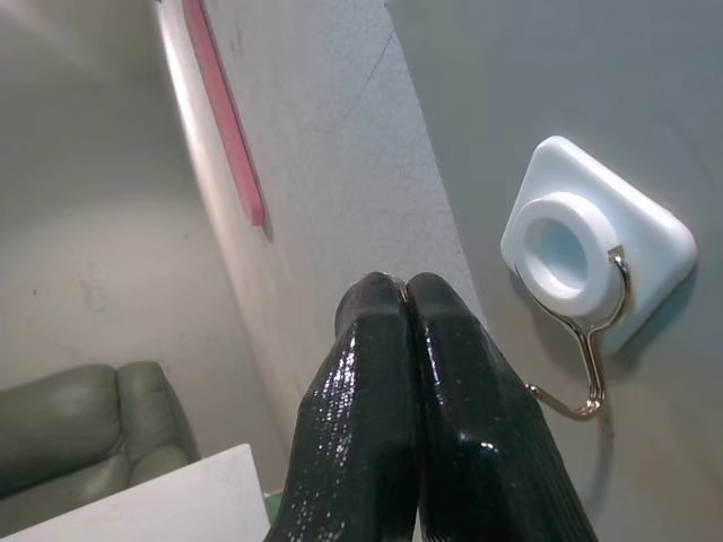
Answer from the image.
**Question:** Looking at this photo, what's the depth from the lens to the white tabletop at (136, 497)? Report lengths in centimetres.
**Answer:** 88.3 cm.

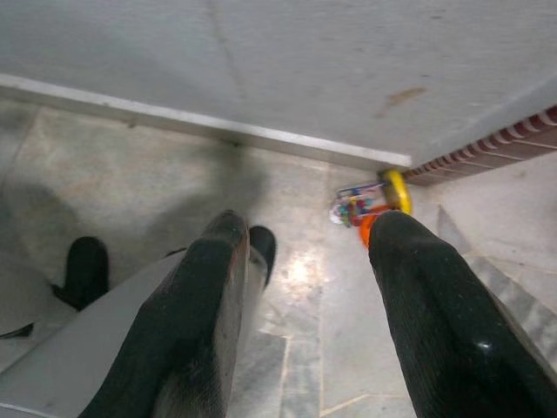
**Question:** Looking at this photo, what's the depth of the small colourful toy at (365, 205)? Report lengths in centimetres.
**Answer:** 61.8 cm.

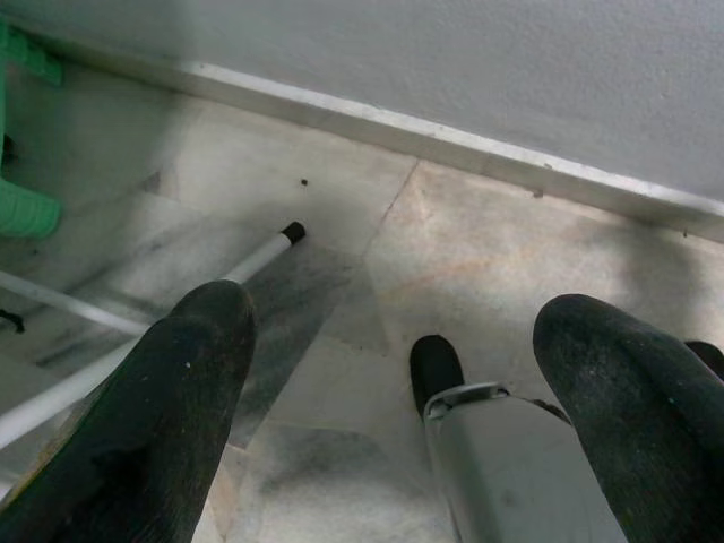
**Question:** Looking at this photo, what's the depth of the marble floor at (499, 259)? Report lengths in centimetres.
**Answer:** 64.3 cm.

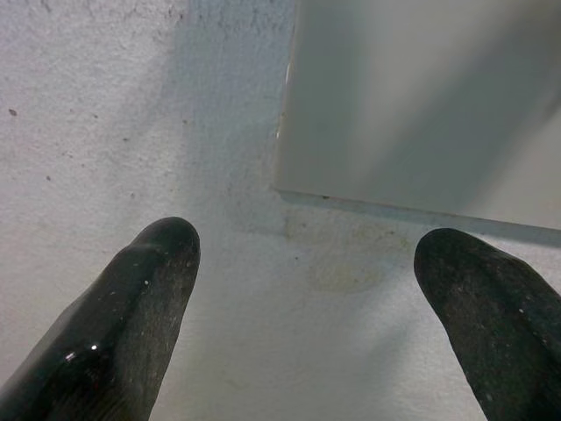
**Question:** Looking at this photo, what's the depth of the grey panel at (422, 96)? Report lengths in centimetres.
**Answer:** 13.7 cm.

